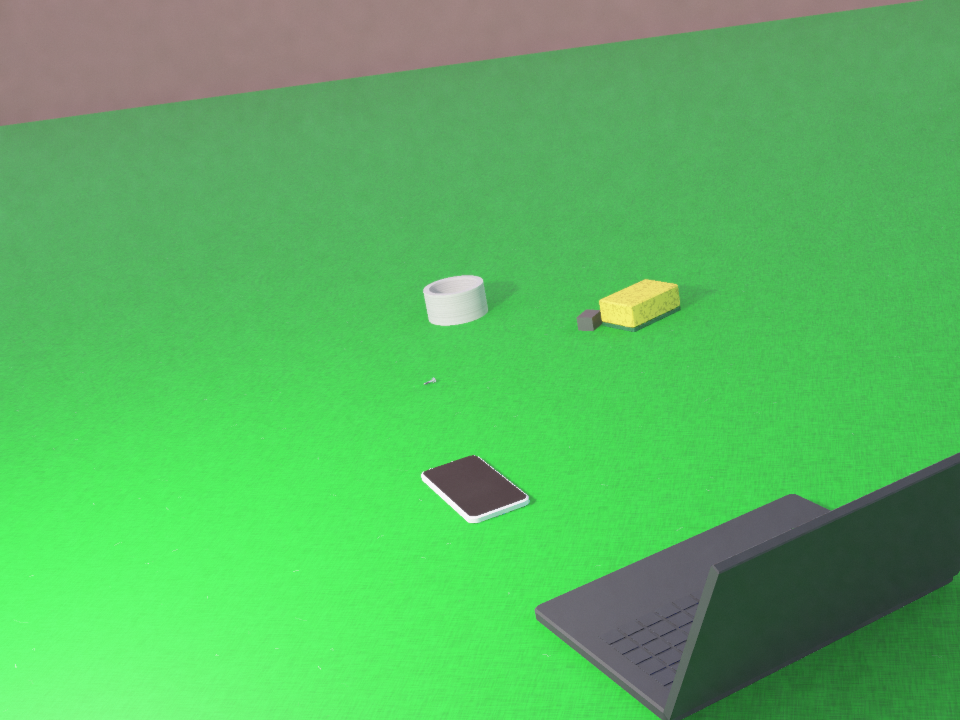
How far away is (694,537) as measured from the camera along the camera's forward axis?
120.3cm

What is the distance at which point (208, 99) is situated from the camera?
16.646 feet

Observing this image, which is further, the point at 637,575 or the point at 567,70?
the point at 567,70

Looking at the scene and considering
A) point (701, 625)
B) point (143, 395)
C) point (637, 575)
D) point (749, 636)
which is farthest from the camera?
point (143, 395)

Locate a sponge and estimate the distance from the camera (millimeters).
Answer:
[640, 305], 1780 millimeters

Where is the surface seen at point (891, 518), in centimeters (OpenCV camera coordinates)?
(29.6, 11.4, 92.4)

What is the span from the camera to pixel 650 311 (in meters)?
1.796

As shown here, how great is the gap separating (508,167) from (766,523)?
6.058ft

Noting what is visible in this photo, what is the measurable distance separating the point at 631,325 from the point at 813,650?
0.811 metres

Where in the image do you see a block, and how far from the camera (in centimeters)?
(589, 320), 181.3 centimeters

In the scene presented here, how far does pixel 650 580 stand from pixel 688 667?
23.2 centimetres

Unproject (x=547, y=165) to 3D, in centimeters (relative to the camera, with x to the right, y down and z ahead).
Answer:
(15.2, -43.8, 289.2)

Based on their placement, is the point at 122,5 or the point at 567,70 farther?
the point at 122,5

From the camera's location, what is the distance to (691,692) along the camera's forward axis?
948mm

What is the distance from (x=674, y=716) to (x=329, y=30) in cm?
428.7

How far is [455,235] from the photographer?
2.445 metres

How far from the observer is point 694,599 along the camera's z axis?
110.4 centimetres

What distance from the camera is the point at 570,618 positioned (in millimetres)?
1108

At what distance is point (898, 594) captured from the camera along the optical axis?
1039mm
